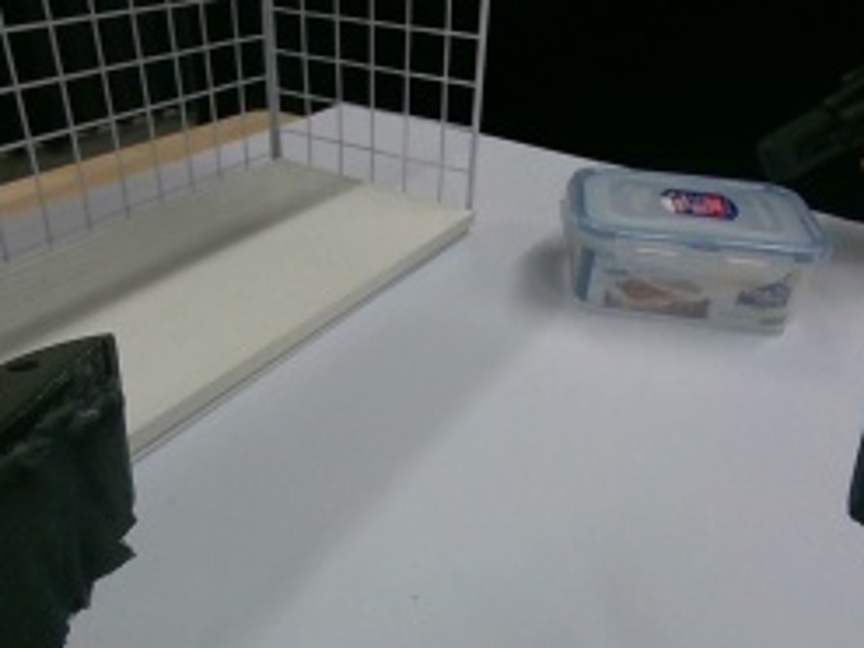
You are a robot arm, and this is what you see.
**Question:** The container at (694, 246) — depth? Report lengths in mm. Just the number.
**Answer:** 366

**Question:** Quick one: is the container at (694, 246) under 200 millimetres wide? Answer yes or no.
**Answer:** yes

